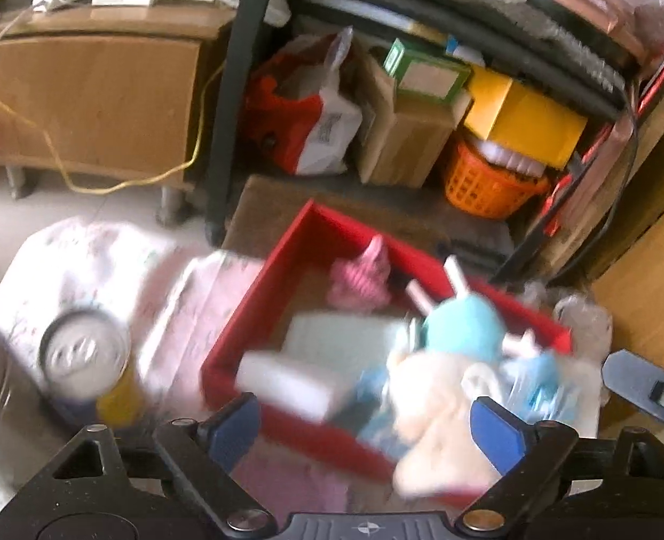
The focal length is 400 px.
Which is farther out, the spot at (46, 132) or the spot at (424, 209)? Answer in a sentence. In terms of distance to the camera, between the spot at (46, 132) and the spot at (424, 209) the larger belongs to the spot at (424, 209).
The spot at (327, 157) closer than the spot at (79, 128)? Write 1 for yes and 0 for no. 0
Guess how far the spot at (597, 413) is from the lens. Answer in a sentence. From the viewpoint of this photo, the spot at (597, 413) is 25.0 centimetres away.
From this vantage point, how far off is the spot at (87, 384)? Answer in a sentence. From the look of it, the spot at (87, 384) is 15.8 centimetres from the camera.
Is the spot at (309, 405) at less than 10 centimetres from the camera? Write 1 for yes and 0 for no. 0
